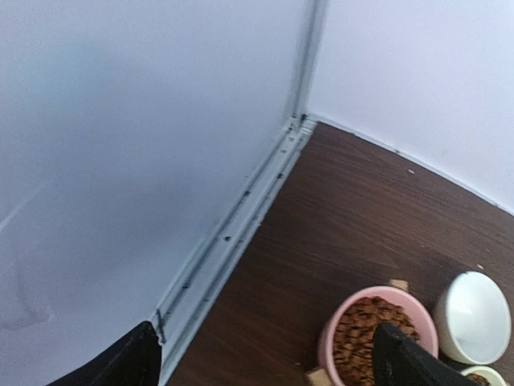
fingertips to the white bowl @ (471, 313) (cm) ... 33.5
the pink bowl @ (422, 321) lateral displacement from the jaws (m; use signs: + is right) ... +0.168
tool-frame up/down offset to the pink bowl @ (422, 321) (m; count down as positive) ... +0.129
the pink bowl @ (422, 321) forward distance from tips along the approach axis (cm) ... 10.3
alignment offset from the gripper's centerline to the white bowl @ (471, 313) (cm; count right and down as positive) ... [+27.2, +15.6]
